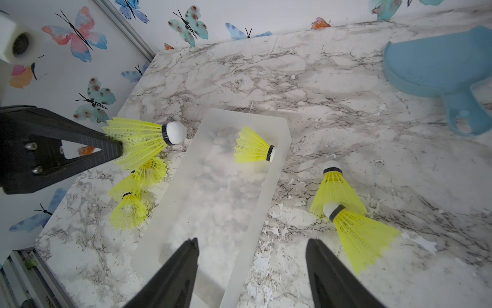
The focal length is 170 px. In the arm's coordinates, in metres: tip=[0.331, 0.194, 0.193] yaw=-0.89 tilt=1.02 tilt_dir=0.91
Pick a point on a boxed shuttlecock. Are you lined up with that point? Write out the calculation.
Boxed shuttlecock: pixel (253, 146)
Going straight down, the gripper lands at: (292, 255)
Offset right in the picture ≈ -0.040 m
Offset up in the picture ≈ 0.149 m
Picture right, in the arm's axes = (cos(yaw), sin(yaw)) = (cos(-0.89), sin(-0.89)) = (0.629, -0.777)
Picture up, in the arm's axes = (-sin(yaw), cos(yaw)) = (0.777, 0.629)
Move = offset right · picture right + offset up · picture up = -0.040 · (0.629, -0.777) + 0.149 · (0.777, 0.629) = (0.091, 0.125) m
Goal = tip + move = (0.331, 0.194) + (0.091, 0.125) = (0.422, 0.319) m
Length of the move = √(0.091² + 0.125²) = 0.155 m
Lined up (within 0.02 m)? 0.155 ≥ 0.02, so no
